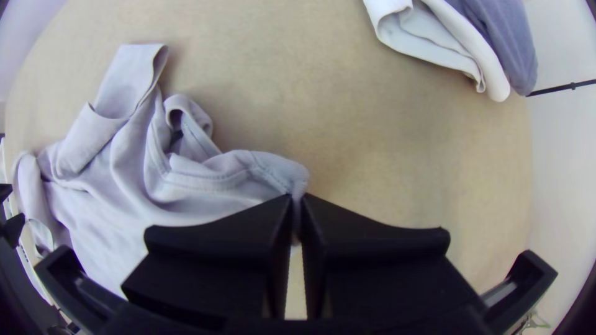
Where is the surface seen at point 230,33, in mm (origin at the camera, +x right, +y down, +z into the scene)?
(-55, -88, 150)

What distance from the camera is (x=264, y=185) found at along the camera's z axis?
119 mm

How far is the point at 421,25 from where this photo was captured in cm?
13.8

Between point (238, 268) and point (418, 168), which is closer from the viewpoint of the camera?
point (238, 268)

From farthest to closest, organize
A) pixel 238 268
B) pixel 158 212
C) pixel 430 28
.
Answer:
pixel 430 28
pixel 158 212
pixel 238 268

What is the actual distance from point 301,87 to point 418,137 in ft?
0.342

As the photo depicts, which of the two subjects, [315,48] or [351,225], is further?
[315,48]

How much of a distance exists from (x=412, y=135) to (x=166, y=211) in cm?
19.3

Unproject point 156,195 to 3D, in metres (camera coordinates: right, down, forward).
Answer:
(-0.092, 0.035, 0.113)

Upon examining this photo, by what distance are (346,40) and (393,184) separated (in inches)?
4.81

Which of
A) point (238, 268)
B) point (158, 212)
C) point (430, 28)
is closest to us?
point (238, 268)

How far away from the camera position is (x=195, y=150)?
0.126 m

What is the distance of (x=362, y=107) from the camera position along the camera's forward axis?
0.511 ft

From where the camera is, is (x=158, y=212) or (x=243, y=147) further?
(x=243, y=147)

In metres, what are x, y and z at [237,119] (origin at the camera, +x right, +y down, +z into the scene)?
(-0.044, -0.017, 0.150)

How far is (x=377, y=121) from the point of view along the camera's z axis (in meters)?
0.156

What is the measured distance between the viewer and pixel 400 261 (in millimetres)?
38

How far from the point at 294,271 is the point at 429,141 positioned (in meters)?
0.157

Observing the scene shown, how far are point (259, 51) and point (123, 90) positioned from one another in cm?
11.8

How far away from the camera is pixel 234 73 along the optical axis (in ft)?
0.493

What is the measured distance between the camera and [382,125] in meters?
0.157

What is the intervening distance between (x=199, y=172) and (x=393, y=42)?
0.171m

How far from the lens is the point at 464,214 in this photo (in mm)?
162
